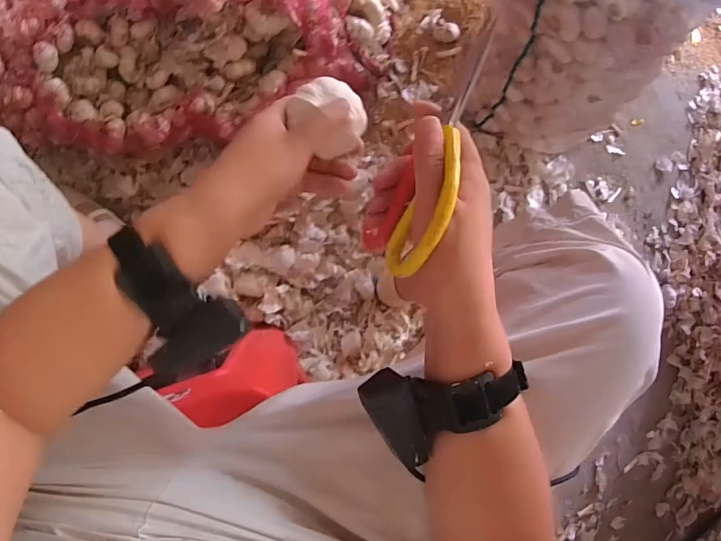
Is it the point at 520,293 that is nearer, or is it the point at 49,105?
the point at 520,293

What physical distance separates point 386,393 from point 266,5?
572 millimetres

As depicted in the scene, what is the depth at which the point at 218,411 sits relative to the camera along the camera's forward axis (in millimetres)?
431

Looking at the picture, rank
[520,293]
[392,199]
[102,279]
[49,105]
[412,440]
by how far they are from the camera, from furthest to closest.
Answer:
1. [49,105]
2. [520,293]
3. [392,199]
4. [412,440]
5. [102,279]

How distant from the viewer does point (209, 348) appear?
0.979 ft

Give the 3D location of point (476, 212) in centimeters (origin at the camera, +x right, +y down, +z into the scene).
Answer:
(7.6, -3.6, 30.5)

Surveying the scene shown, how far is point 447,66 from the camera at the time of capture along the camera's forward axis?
820mm

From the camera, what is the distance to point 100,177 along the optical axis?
726 millimetres

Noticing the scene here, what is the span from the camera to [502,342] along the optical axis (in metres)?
0.31

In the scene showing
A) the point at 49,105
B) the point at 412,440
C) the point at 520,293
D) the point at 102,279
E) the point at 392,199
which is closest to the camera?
the point at 102,279

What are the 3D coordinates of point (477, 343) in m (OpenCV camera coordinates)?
(0.073, 0.046, 0.293)

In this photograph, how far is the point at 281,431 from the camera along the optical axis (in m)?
0.37

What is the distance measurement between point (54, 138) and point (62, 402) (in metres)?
0.56

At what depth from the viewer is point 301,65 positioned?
2.300 ft

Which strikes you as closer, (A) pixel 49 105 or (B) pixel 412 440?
(B) pixel 412 440

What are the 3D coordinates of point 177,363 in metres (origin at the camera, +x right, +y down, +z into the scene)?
(-0.118, 0.063, 0.296)

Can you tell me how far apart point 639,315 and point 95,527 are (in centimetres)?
44.3

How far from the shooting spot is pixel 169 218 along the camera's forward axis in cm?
28.1

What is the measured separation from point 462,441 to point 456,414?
0.02 meters

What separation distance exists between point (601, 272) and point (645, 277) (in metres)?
0.04

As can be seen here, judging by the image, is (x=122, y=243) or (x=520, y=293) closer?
(x=122, y=243)

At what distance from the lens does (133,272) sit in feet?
0.90

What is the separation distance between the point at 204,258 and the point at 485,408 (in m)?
0.20
